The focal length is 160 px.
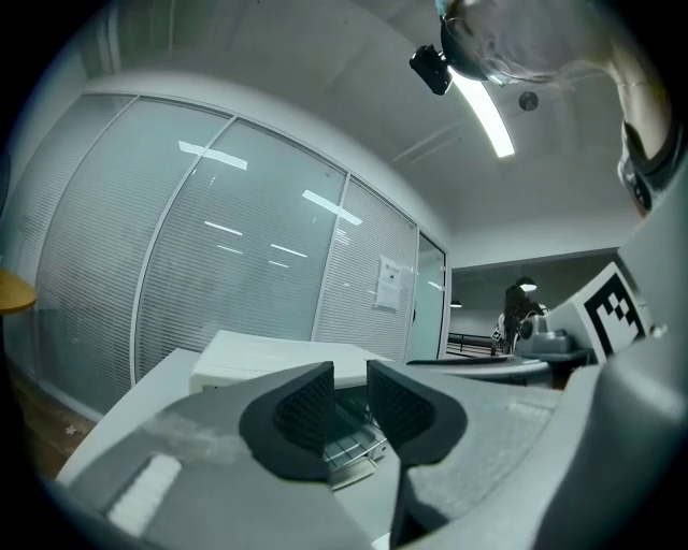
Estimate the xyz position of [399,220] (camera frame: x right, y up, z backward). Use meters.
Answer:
(0.561, 0.626, -1.680)

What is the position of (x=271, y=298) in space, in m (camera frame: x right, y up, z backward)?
(-0.451, -0.121, -0.897)

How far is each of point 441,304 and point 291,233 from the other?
213.8 centimetres

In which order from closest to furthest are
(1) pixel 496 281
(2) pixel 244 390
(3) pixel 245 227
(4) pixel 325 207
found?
(2) pixel 244 390 → (3) pixel 245 227 → (4) pixel 325 207 → (1) pixel 496 281

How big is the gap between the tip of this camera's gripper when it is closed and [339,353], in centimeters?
31.4

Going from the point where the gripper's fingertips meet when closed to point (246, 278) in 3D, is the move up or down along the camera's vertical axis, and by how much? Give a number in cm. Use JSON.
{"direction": "up", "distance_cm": 4.7}

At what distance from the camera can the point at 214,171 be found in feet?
2.42

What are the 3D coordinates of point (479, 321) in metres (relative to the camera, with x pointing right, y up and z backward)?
(3.656, -1.226, -3.695)

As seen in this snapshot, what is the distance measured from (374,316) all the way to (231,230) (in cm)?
120.2

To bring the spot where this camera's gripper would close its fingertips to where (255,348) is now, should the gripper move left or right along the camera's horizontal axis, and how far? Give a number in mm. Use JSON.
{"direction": "left", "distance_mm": 198}

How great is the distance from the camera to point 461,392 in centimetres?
5.4

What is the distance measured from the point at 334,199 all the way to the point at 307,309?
883 millimetres

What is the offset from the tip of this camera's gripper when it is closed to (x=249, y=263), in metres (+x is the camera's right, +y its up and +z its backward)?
(-0.572, 0.134, -0.738)

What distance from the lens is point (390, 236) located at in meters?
1.56

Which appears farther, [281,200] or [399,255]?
[399,255]

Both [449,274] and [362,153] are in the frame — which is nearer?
[362,153]

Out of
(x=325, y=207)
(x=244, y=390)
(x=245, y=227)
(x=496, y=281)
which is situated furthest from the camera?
(x=496, y=281)

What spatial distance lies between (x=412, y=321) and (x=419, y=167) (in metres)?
2.11

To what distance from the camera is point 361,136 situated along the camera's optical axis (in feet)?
5.03

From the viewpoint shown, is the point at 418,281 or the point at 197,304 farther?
the point at 418,281

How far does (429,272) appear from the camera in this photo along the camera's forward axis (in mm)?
2001

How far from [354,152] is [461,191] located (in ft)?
6.57

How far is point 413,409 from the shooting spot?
0.205 feet

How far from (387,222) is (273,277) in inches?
46.96

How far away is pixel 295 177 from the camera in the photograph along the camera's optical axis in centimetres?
105.2

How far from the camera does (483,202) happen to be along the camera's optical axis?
207.2cm

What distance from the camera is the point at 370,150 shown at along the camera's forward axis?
61.86 inches
